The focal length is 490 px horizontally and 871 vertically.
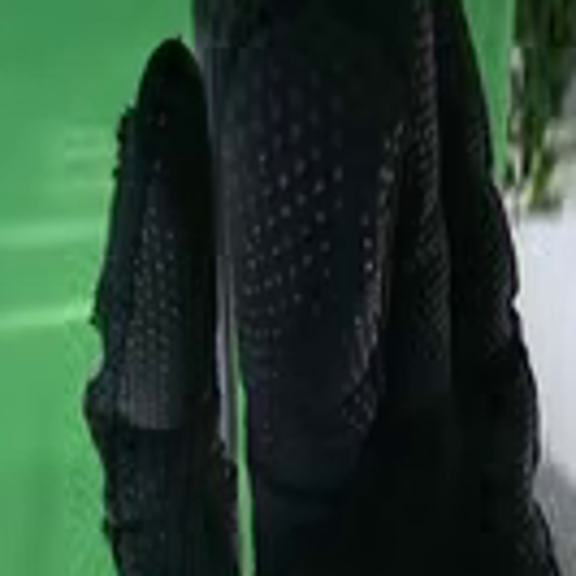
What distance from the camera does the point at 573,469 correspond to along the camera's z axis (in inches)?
110.19

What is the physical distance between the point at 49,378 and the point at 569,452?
281.5 centimetres

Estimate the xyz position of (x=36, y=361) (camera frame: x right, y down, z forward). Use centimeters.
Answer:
(-59.8, 10.2, 125.1)

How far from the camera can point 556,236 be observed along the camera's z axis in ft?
9.074

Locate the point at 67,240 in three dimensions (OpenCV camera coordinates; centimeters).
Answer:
(-51.1, -6.1, 121.8)

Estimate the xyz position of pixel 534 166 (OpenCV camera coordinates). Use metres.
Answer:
(1.389, -0.386, 2.615)

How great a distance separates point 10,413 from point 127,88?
0.529 meters

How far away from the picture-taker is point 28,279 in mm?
1215

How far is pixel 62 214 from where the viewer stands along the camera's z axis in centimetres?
120.6

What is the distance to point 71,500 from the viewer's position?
4.365 ft

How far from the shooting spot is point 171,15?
1159 mm

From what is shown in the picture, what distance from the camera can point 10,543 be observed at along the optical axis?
1.311 meters

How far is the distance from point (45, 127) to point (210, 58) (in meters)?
0.928

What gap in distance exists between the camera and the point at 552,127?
2592 mm

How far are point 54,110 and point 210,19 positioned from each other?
3.020 feet

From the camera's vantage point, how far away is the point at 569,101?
2.594 metres
